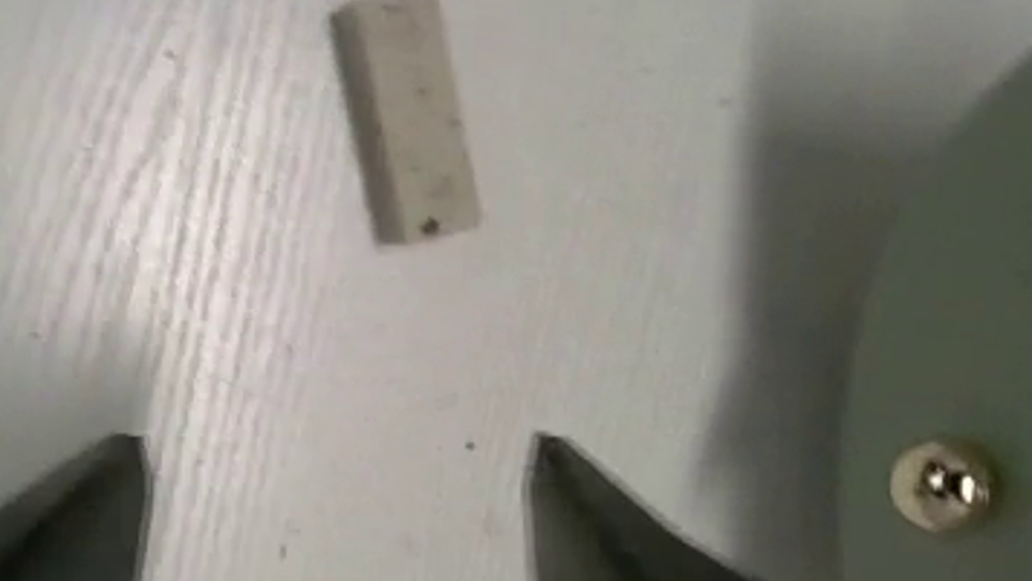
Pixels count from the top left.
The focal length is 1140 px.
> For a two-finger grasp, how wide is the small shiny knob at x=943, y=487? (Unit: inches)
~0.9 inches.
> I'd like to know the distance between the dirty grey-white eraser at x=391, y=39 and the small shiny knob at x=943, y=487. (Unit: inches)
~6.4 inches.
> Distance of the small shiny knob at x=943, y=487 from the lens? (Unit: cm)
~25.7 centimetres.
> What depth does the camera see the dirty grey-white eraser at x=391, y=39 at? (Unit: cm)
~25.1 centimetres.
